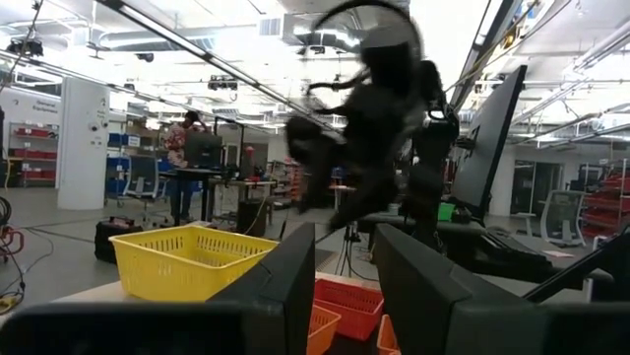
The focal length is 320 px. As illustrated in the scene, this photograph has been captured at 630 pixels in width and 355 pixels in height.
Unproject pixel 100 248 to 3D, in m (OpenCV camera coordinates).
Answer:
(-2.227, 0.701, 3.240)

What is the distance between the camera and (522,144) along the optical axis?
183.60 inches

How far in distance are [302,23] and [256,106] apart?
1.948 metres

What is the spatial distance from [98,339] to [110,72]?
19.089ft

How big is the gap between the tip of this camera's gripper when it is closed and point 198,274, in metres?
0.227

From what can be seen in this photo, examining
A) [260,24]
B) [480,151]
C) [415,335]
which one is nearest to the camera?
[415,335]

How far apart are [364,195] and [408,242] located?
8.79 inches

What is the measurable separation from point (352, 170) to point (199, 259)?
0.229 meters

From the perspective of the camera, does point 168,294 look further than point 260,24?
No

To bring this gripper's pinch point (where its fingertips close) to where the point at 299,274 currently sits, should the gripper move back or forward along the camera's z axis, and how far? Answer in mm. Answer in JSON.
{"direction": "back", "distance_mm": 41}

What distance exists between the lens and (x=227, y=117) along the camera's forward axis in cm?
522.4

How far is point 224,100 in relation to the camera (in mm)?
5158

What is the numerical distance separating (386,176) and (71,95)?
17.825 feet

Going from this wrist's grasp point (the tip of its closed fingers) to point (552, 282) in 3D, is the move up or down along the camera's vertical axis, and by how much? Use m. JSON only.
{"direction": "down", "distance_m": 0.174}

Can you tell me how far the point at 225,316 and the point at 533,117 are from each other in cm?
560.4

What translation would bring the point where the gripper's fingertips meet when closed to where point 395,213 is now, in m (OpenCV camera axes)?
(0.267, 0.098, 1.030)

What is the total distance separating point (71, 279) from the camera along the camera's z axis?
2.682 m

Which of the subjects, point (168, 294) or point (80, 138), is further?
point (80, 138)

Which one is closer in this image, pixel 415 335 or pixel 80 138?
pixel 415 335

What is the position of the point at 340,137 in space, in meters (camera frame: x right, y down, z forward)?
(0.024, -0.047, 0.346)

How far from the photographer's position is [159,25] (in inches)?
120.78

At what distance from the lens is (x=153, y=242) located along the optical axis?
0.371 metres

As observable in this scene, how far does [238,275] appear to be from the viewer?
0.298 meters

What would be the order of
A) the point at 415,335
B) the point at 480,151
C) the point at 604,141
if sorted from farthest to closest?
the point at 604,141, the point at 480,151, the point at 415,335

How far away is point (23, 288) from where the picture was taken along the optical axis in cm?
242.7

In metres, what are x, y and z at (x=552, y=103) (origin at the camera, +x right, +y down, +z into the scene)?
(3.342, -1.101, 4.484)

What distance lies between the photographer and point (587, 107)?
14.300 feet
